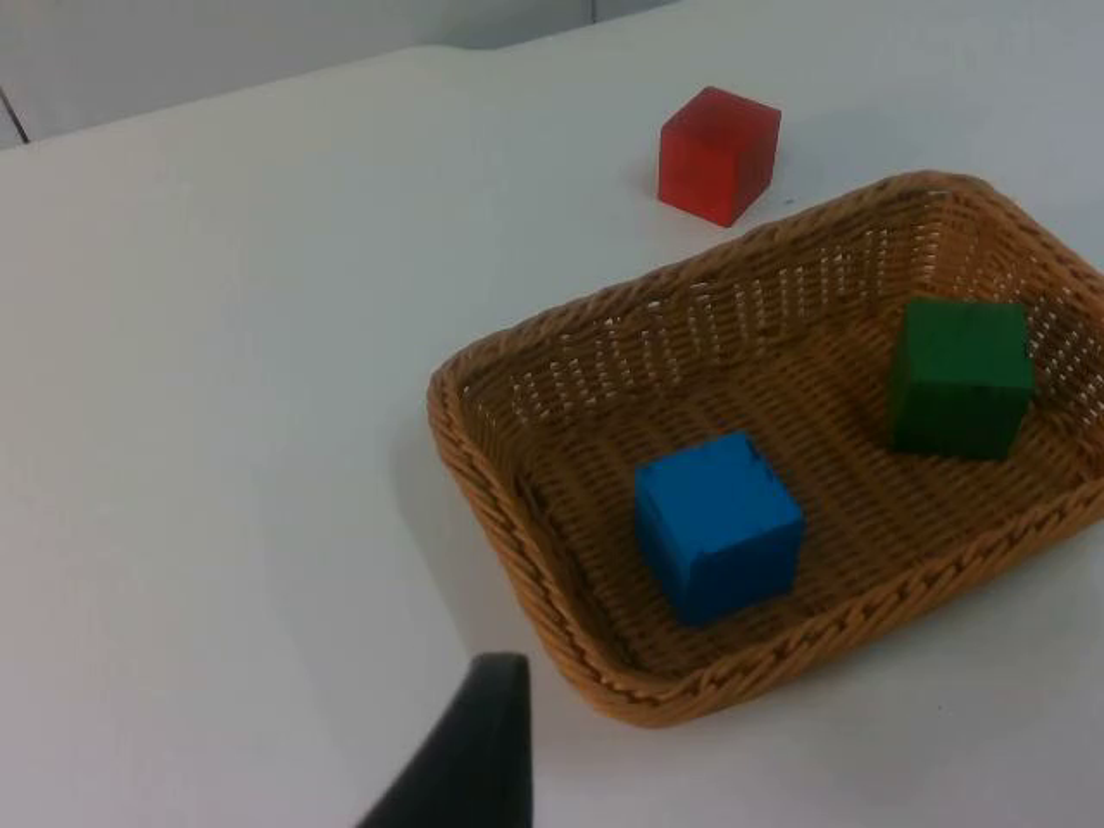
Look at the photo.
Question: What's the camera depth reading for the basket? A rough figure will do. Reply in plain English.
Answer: Roughly 52 cm.

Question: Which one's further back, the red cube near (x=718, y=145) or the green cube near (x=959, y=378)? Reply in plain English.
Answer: The more distant is the red cube.

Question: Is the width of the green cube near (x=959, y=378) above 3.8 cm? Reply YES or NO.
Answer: YES

